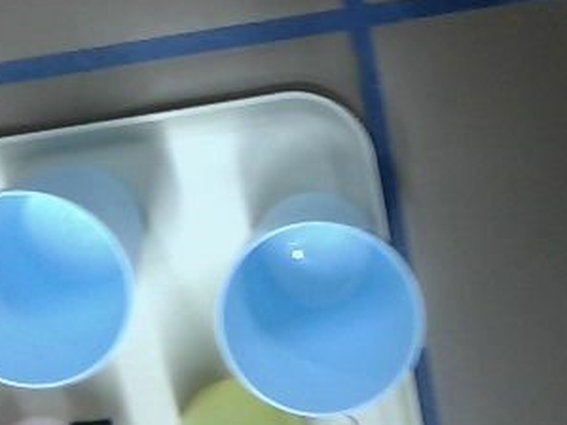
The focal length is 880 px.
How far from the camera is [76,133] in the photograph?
1.307ft

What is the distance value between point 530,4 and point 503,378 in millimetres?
179

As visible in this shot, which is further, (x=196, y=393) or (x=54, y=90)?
(x=196, y=393)

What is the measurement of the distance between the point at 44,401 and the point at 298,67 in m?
0.20

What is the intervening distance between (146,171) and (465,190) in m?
0.15

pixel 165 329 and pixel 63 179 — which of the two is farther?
pixel 165 329

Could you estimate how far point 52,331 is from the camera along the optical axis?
35.6cm

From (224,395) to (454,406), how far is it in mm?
114

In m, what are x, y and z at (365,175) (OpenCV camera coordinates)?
(0.037, -0.017, 0.400)

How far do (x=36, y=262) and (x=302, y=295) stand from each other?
0.378 feet

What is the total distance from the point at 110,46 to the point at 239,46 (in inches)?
2.27

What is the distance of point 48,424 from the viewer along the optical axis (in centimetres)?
43.0

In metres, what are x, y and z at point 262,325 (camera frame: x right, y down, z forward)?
(-0.009, 0.046, 0.372)

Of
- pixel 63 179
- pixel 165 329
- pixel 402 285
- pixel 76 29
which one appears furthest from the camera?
pixel 165 329

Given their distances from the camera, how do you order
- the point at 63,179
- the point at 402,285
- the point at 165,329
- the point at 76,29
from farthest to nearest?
the point at 165,329 → the point at 76,29 → the point at 63,179 → the point at 402,285

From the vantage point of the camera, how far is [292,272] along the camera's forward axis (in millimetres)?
396

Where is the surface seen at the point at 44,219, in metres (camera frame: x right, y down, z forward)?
(-0.103, 0.002, 0.385)

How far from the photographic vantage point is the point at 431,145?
40.1 centimetres

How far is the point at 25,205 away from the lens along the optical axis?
377 mm

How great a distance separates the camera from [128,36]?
0.39m

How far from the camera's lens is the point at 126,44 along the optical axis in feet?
1.28

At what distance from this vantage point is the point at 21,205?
375 mm
